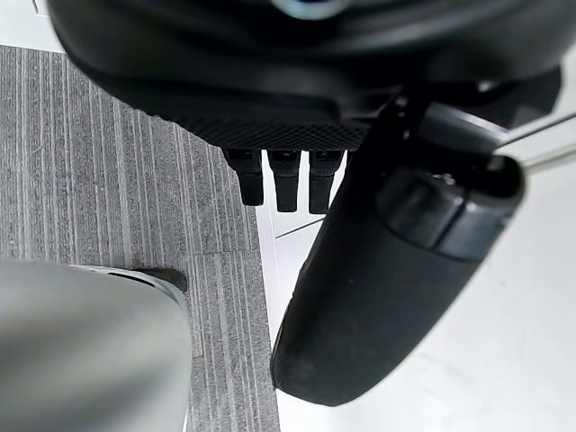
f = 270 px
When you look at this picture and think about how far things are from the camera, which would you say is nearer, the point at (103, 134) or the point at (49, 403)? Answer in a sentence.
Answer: Comparing the point at (103, 134) and the point at (49, 403), the smaller distance from the camera belongs to the point at (49, 403).
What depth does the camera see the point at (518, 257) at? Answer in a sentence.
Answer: The distance from the camera to the point at (518, 257) is 0.194 m.
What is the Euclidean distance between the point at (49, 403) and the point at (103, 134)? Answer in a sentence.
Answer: From the point at (49, 403) to the point at (103, 134) it is 0.582 m.
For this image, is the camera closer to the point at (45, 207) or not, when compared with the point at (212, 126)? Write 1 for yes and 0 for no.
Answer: 0
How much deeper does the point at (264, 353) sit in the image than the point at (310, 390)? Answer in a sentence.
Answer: The point at (264, 353) is farther from the camera than the point at (310, 390) by 0.557 m.
